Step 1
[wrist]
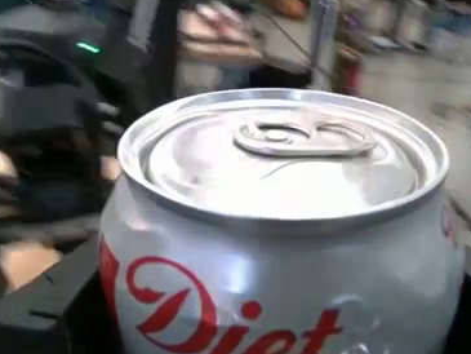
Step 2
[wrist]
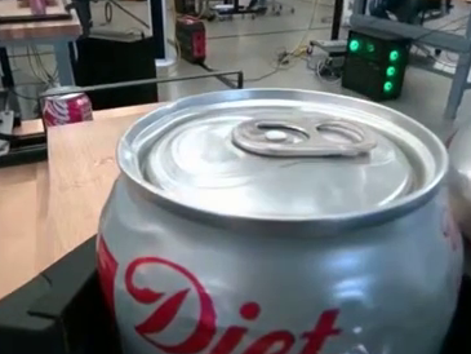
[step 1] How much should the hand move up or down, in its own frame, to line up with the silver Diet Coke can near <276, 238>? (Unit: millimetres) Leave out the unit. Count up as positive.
27
